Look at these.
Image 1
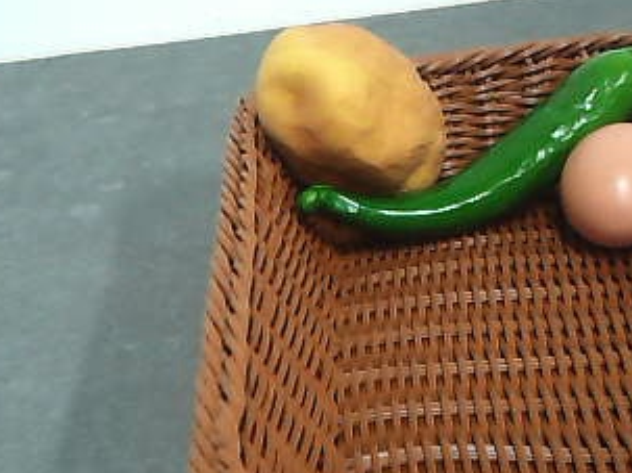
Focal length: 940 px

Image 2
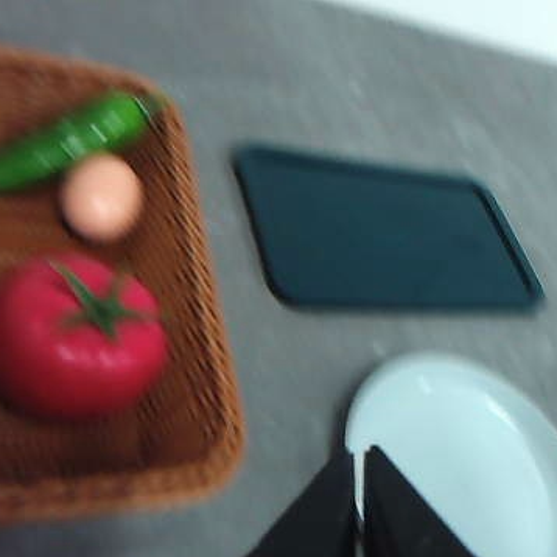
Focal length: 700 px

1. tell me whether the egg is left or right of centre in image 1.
Right.
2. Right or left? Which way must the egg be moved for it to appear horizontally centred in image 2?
Right.
